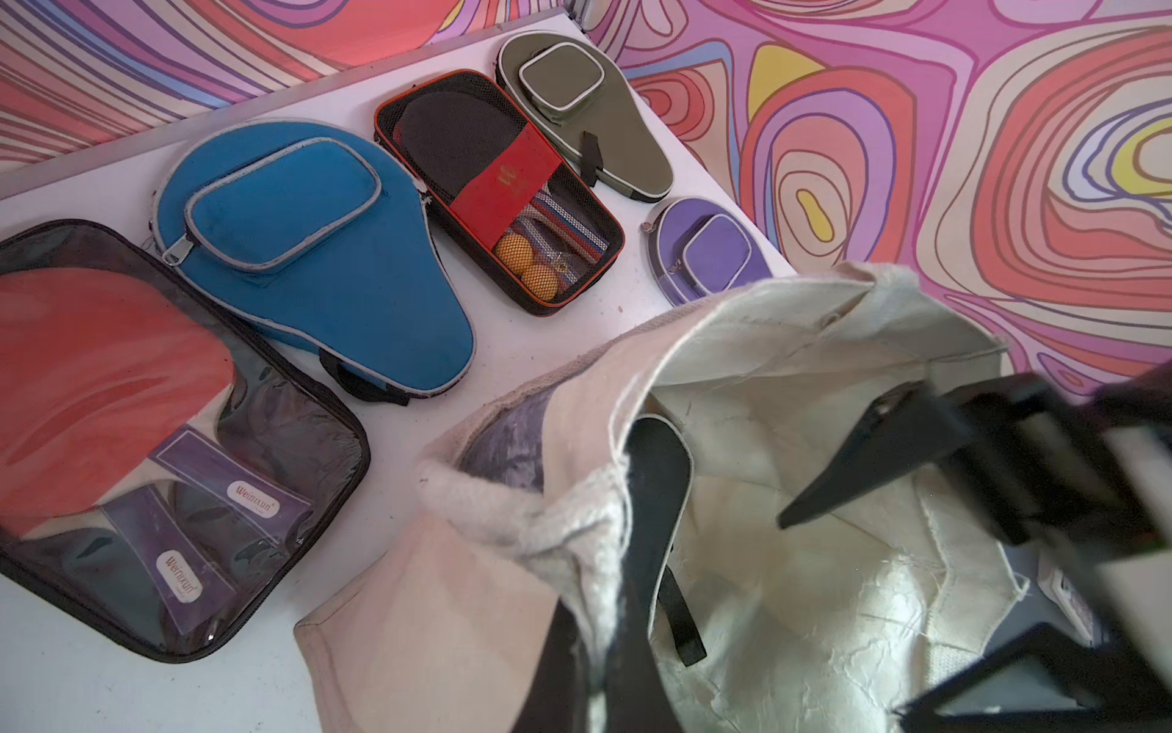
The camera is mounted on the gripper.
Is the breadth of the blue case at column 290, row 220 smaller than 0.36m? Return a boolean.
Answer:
true
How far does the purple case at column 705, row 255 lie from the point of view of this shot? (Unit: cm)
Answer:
55.4cm
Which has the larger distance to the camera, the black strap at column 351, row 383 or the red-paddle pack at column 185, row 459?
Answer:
the black strap
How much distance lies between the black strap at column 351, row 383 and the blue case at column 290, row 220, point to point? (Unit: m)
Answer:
0.142m
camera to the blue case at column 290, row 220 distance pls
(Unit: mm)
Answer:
353mm
